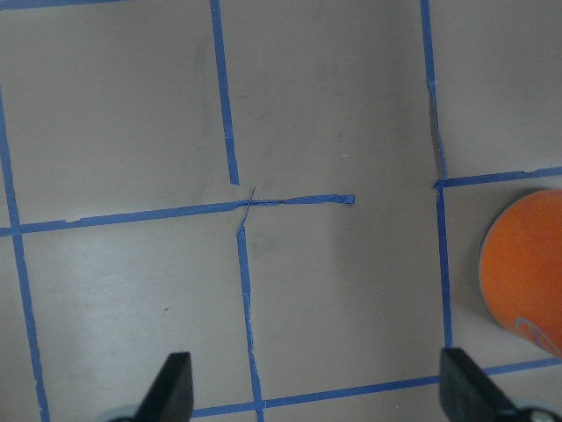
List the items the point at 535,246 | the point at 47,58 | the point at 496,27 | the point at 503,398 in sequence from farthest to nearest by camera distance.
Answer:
the point at 496,27, the point at 47,58, the point at 535,246, the point at 503,398

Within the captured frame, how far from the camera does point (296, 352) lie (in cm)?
47.4

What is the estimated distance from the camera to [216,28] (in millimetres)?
448

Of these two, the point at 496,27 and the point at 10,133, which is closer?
the point at 10,133

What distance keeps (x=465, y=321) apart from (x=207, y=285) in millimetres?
308

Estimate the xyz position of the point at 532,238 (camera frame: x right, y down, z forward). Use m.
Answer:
(0.247, 0.026, 0.401)

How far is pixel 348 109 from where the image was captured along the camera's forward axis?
0.46 meters

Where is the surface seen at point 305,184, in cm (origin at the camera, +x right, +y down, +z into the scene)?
(2.6, -3.2, 46.4)

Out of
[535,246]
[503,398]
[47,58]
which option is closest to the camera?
[503,398]

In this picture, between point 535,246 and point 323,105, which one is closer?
point 535,246

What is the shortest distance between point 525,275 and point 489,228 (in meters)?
0.10

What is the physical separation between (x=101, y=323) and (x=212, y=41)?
0.34 meters

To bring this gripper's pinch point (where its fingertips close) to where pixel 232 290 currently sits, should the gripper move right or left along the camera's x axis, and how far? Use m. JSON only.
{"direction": "left", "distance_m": 0.069}

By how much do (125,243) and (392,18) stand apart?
15.48 inches

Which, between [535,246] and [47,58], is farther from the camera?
[47,58]

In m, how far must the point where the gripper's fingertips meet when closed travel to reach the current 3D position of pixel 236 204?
0.31

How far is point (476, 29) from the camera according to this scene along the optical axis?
0.47m

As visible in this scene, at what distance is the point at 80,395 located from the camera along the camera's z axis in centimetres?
45.9

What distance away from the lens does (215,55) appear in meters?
0.45

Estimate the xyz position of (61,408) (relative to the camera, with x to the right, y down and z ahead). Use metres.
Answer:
(-0.249, 0.221, 0.458)

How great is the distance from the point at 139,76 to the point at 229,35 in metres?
0.11

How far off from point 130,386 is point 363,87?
43.1 cm

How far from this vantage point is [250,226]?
46.2cm

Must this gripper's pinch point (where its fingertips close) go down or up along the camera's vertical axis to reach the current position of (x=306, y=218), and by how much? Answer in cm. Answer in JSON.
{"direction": "up", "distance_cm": 5.1}

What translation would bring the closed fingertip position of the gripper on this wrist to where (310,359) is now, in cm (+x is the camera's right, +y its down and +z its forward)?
(2.1, 11.3, 31.5)

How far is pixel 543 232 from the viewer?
1.286ft

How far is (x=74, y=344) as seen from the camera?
0.46m
